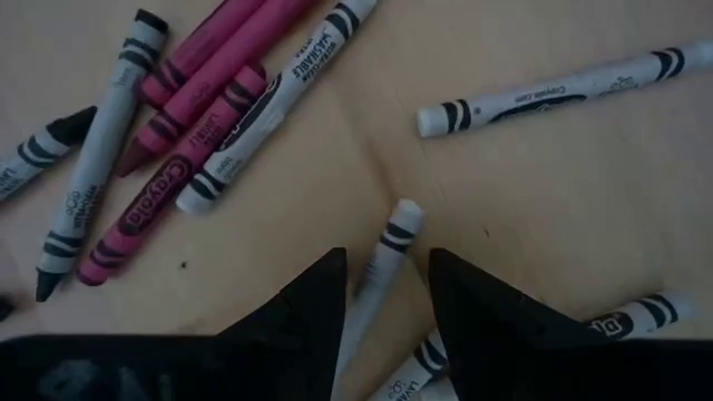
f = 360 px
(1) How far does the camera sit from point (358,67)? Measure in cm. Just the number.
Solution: 10.6
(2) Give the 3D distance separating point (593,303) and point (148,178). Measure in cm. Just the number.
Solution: 14.0
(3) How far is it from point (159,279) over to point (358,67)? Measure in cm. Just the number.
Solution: 8.9
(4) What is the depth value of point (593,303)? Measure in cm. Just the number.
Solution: 10.8
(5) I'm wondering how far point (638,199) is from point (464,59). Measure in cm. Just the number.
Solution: 6.7
